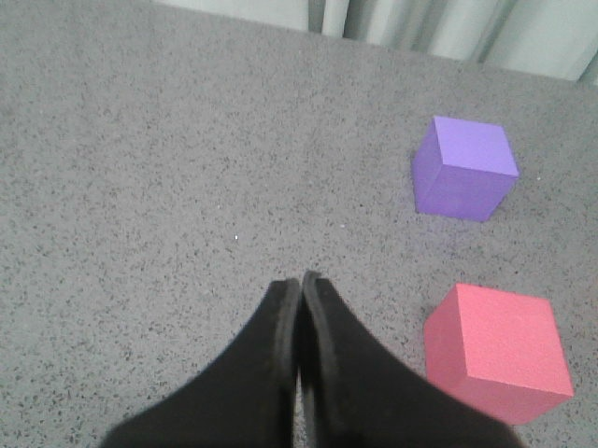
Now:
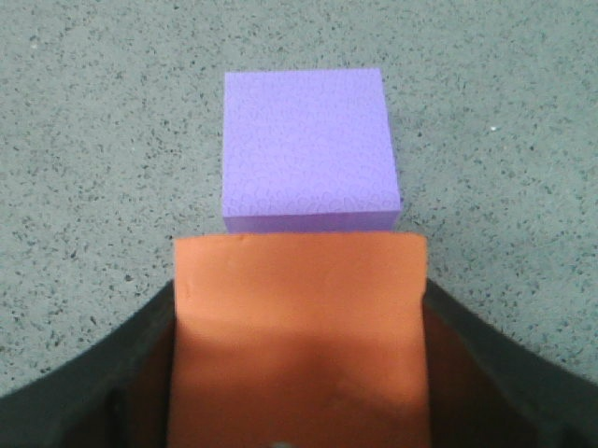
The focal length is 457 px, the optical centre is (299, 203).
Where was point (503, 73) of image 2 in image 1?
[542, 155]
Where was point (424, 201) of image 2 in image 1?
[507, 201]
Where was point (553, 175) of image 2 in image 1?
[571, 203]
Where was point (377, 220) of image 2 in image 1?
[507, 178]
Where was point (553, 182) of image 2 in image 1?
[571, 206]
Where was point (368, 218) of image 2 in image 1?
[503, 176]
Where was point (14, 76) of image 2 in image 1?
[288, 110]
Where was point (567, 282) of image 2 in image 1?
[581, 247]
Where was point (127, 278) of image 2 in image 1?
[361, 205]
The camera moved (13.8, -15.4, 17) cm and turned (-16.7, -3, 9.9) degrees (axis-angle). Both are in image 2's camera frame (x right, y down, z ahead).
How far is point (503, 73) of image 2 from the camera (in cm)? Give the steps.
Match in image 1: (542, 155)
Lens distortion: small
Without the rotation = (542, 155) rotated by (16.7, 3, -9.9) degrees = (573, -42)
Disparity in y = -42 − 73 = -115 px
Pixels from centre = -42 − 203 = -245 px
Depth = (focal length × move down − pixels from centre × move ahead) ÷ disparity = (457 × (-15.4) − (-245) × 17) ÷ (-115) = (-7037.8 − (-4165)) ÷ (-115) = -2872.8 ÷ (-115) = 25.0 cm
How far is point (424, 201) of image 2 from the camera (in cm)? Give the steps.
Match in image 1: (507, 201)
Lens distortion: small
Without the rotation = (507, 201) rotated by (16.7, 3, -9.9) degrees = (534, 20)
Disparity in y = 20 − 201 = -181 px
Pixels from centre = 20 − 203 = -183 px
Depth = (focal length × move down − pixels from centre × move ahead) ÷ disparity = (457 × (-15.4) − (-183) × 17) ÷ (-181) = (-7037.8 − (-3111)) ÷ (-181) = -3926.8 ÷ (-181) = 21.7 cm
